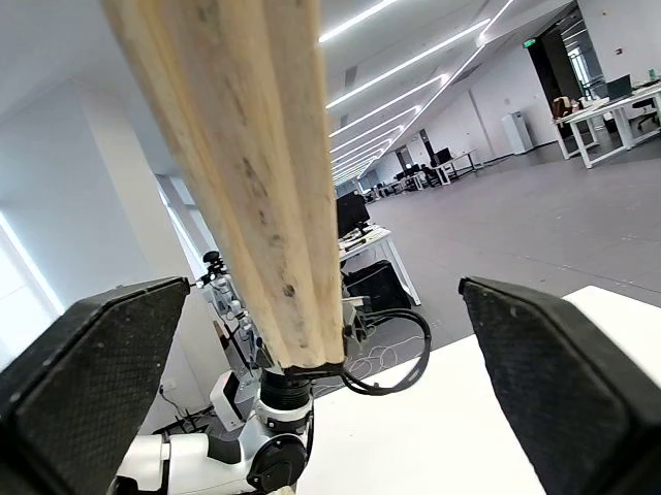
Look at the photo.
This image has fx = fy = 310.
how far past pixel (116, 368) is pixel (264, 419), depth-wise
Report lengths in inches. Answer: Looks like 11.8 inches.
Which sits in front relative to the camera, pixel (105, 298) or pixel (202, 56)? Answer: Going with pixel (105, 298).
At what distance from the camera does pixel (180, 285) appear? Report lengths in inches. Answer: 3.7 inches, roughly.
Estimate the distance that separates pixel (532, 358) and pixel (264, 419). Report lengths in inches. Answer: It comes to 14.2 inches.
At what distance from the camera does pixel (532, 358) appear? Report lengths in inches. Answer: Somewhere near 2.5 inches.
